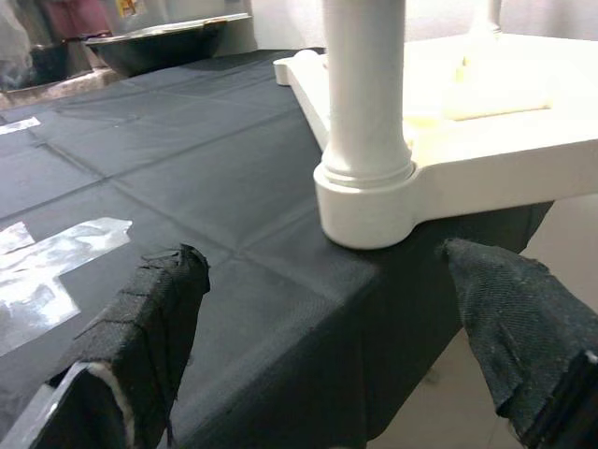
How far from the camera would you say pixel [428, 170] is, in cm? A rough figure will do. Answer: 20 centimeters
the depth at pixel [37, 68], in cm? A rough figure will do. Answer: 101 centimeters
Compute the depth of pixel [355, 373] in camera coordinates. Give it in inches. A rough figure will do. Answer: 7 inches
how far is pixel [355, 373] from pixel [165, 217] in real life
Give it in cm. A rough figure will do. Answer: 16 centimeters
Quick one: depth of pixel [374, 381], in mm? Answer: 195 millimeters
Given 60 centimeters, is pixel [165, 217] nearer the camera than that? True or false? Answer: true
